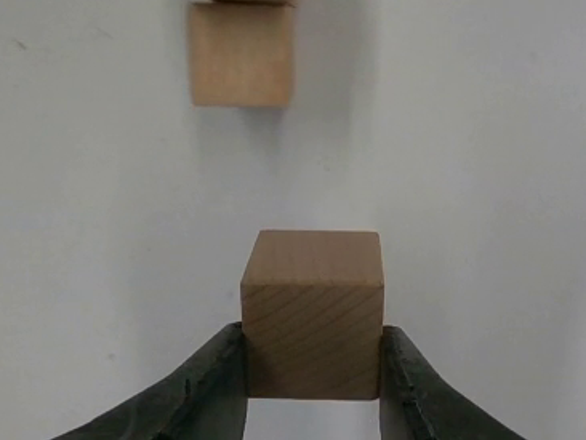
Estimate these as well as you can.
[INFO] the spot at (69,176) depth (from camera): 284 mm
[INFO] 3D dist the spot at (583,312) to the spot at (429,127): 118 mm
[INFO] the spot at (157,172)–the spot at (540,18) distance: 172 mm
[INFO] the spot at (540,18) depth from viewpoint: 252 mm
[INFO] the spot at (525,228) to the spot at (356,39) dist: 112 mm
